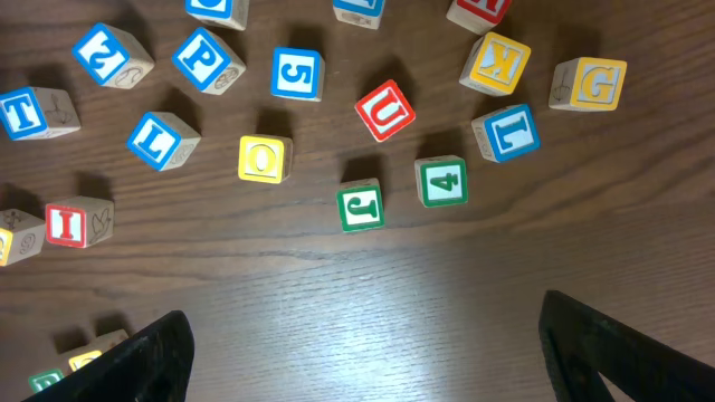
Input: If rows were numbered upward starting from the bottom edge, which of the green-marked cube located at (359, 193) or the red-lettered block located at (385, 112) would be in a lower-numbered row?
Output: The green-marked cube.
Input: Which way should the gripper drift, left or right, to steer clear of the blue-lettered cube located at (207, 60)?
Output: Right.
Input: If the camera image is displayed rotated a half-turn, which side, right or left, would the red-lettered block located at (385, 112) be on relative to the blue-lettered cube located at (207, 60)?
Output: Left.
